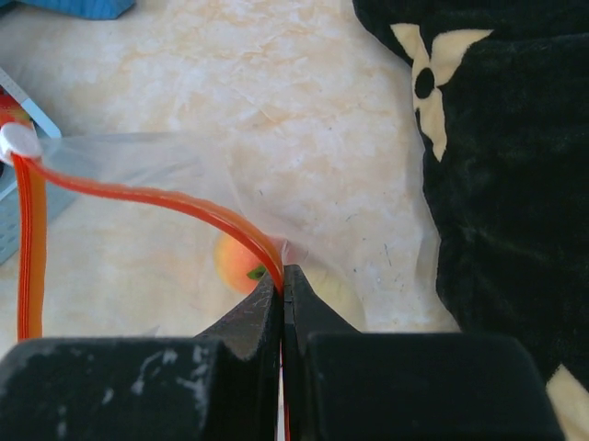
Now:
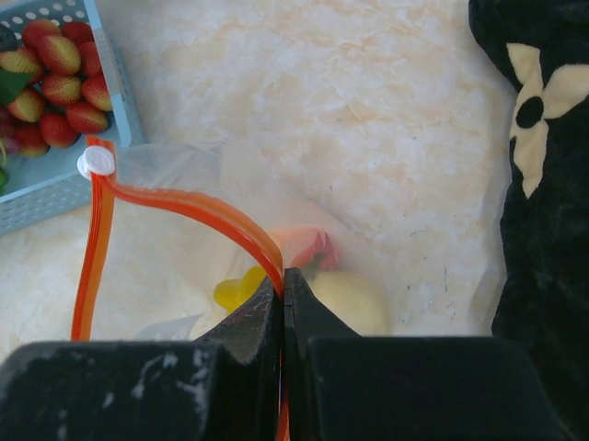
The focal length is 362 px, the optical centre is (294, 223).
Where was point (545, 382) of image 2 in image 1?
[488, 327]
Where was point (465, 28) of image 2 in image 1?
[354, 18]
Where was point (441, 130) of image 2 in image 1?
[353, 116]
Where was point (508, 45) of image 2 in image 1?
[392, 26]
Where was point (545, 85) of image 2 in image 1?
[430, 56]
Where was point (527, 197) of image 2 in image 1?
[439, 160]
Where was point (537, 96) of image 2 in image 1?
[426, 67]
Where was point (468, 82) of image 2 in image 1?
[369, 67]
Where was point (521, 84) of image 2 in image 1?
[412, 60]
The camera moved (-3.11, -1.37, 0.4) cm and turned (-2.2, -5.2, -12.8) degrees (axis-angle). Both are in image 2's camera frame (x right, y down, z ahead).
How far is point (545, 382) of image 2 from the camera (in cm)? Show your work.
In image 1: (488, 327)
Lens distortion: small
With the camera's turn undone = (488, 327) rotated by (2.2, 5.2, 12.8) degrees = (501, 363)
Parallax in x = 501 - 545 = -44 px
Pixels from centre = 501 - 294 = 207 px
Depth = (focal length · move right - pixels from centre · move ahead) / parallax = (362 · (-3.11) - 207 · 0.4) / (-44) = (-1125.82 - 82.8) / (-44) = -1208.62 / (-44) = 27.5 cm
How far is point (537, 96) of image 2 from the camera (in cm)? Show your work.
In image 1: (426, 67)
Lens distortion: small
With the camera's turn undone = (426, 67) rotated by (2.2, 5.2, 12.8) degrees = (502, 82)
Parallax in x = 502 - 537 = -35 px
Pixels from centre = 502 - 294 = 208 px
Depth = (focal length · move right - pixels from centre · move ahead) / parallax = (362 · (-3.11) - 208 · 0.4) / (-35) = (-1125.82 - 83.2) / (-35) = -1209.02 / (-35) = 34.5 cm
